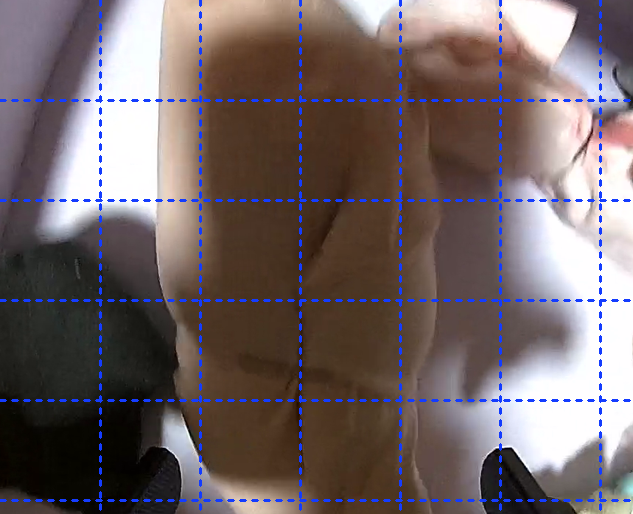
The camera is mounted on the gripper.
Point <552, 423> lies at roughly 20.3cm from the camera.
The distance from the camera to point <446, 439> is 19.3cm.
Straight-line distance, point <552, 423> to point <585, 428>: 2.7cm.
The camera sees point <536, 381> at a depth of 20.3cm.
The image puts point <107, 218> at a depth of 17.1cm.
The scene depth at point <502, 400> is 19.9cm.
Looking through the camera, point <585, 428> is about 20.7cm away.
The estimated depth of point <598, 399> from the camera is 21.0cm.
